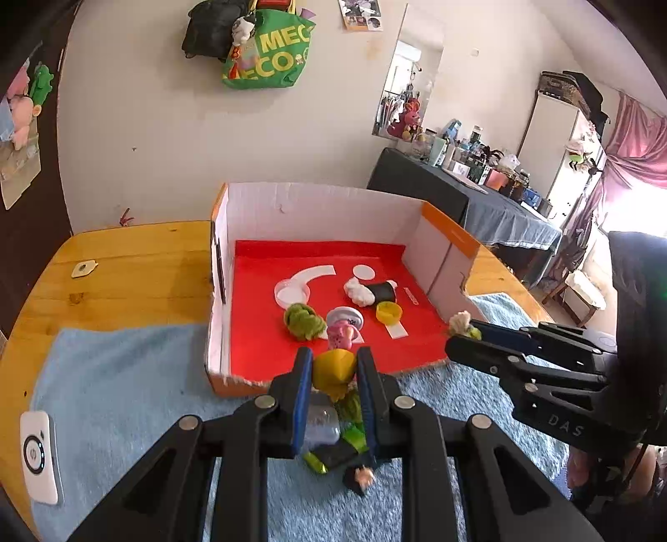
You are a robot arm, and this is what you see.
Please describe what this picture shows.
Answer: A gripper with black jaws is positioned over a wooden table covered partly by a blue towel, on which an open cardboard box with a red interior holds several small toys and other items, while a second black gripper is held at the right.
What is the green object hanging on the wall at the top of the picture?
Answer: It is a green bag with yellow lettering.
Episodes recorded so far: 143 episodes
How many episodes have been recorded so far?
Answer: 143 episodes
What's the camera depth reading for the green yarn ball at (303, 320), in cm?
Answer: 24
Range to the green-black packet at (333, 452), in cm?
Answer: 17
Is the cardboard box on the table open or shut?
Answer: The cardboard box is open at the top.
